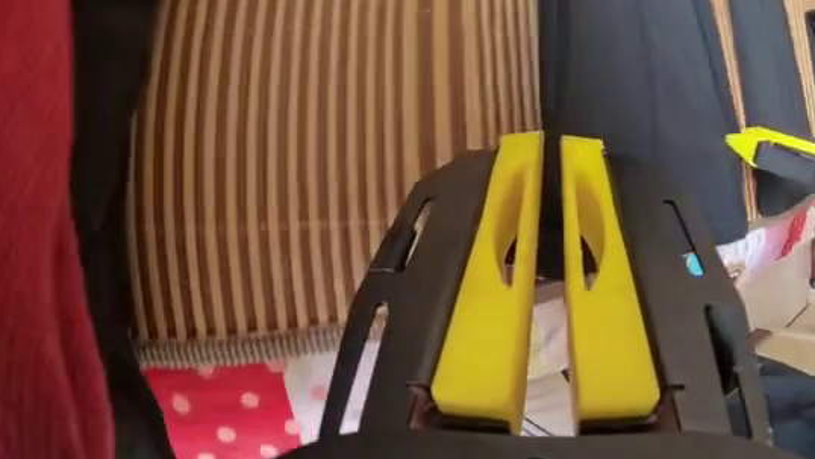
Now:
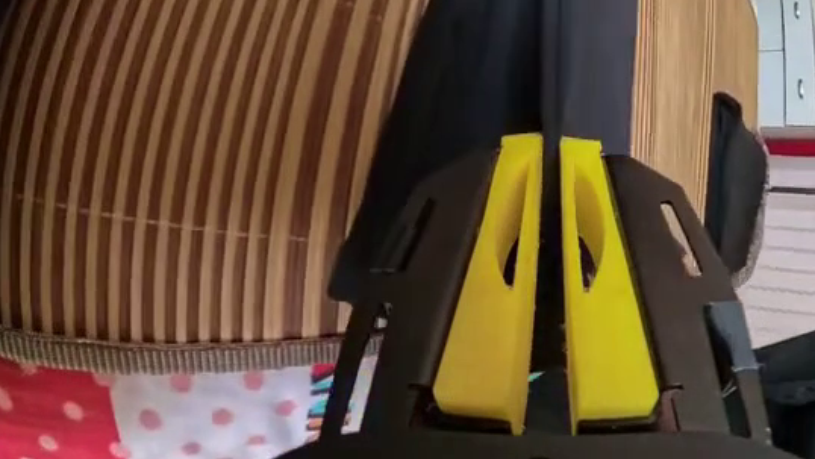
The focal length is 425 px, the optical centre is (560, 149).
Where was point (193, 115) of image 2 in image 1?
[319, 134]
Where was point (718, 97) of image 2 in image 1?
[811, 16]
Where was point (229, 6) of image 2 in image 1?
[326, 38]
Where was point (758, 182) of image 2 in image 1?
out of view
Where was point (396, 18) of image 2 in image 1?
[473, 11]
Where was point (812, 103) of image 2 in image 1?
out of view
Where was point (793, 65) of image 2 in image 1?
out of view
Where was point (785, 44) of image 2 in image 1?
out of view
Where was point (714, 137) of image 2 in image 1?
out of view
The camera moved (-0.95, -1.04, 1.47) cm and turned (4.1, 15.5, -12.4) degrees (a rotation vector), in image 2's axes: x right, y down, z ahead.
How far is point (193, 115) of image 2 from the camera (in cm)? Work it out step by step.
In image 1: (319, 134)
Lens distortion: too large to triangulate
Estimated depth ≈ 11.9 cm
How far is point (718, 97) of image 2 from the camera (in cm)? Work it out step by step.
In image 1: (811, 16)
Lens distortion: too large to triangulate
Estimated depth ≈ 75.5 cm
